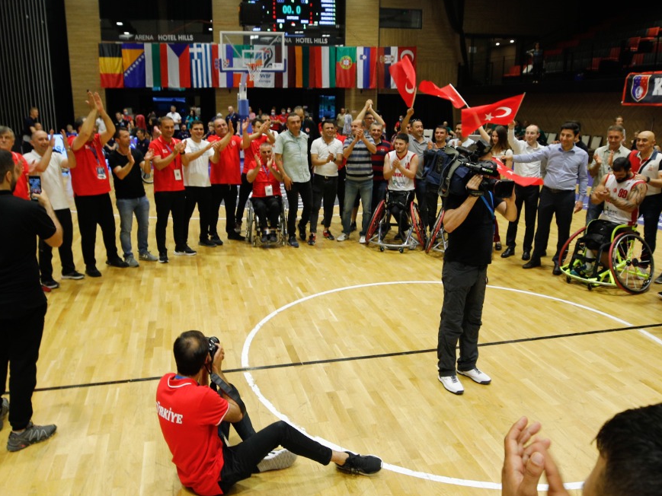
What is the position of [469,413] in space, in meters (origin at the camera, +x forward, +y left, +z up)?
(3.70, -0.89, -1.08)

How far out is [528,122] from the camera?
18411 mm

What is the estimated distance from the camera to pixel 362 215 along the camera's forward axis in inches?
352

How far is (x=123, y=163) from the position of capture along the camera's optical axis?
656cm

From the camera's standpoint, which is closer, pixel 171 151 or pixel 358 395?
pixel 358 395

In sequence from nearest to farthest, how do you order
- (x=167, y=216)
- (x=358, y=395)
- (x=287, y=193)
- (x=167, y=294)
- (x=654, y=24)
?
(x=358, y=395)
(x=167, y=294)
(x=167, y=216)
(x=287, y=193)
(x=654, y=24)

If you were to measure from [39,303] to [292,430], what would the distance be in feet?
5.31

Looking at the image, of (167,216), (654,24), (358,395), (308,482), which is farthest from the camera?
(654,24)

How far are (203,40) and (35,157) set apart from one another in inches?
393

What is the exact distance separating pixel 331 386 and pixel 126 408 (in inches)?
55.5

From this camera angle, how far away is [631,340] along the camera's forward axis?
4.88m

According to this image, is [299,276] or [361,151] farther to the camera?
[361,151]

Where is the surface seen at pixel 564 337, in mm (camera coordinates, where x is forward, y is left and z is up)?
(4905, -1994, -767)

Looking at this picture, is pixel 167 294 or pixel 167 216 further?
pixel 167 216

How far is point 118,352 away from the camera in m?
4.52

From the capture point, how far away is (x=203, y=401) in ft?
8.65

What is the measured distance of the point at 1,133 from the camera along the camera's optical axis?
16.9 ft

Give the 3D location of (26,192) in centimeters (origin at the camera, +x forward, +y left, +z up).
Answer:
(562, 316, 58)

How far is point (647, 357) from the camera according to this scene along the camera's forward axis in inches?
179

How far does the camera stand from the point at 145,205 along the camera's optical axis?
6897 millimetres

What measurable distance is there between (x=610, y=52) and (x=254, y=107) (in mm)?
10075

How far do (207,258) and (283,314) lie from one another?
2300 millimetres

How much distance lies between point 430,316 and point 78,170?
4132 millimetres
